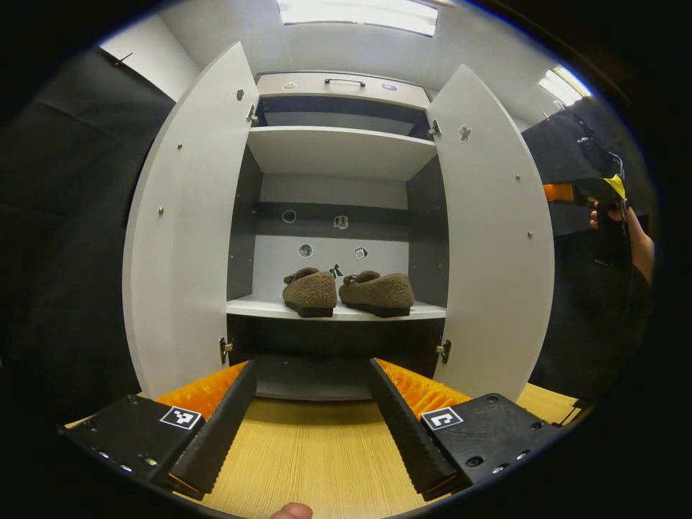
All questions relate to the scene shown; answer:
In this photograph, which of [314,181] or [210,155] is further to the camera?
[314,181]

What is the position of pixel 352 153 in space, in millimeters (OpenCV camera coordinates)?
(25, -319, 553)

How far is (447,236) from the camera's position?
0.502 m

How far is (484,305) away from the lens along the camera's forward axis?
354 mm

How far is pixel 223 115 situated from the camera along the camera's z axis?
27.7cm

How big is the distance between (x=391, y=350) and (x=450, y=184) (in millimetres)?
595

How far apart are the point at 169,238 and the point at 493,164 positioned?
50.3 cm

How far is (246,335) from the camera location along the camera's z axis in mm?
573

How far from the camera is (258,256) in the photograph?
671 millimetres

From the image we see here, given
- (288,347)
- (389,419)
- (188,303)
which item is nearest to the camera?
(389,419)

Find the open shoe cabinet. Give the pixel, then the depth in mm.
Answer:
(340,151), 545 mm

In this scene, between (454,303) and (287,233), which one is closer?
(454,303)

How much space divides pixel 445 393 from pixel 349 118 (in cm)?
74.1

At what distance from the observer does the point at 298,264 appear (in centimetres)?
69.0

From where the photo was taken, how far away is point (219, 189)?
34.0 centimetres

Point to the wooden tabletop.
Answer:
(307, 454)

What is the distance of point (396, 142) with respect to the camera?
0.487 meters

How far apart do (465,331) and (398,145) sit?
49.9 cm

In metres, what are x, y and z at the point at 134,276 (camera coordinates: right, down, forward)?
(-0.192, 0.017, 0.144)
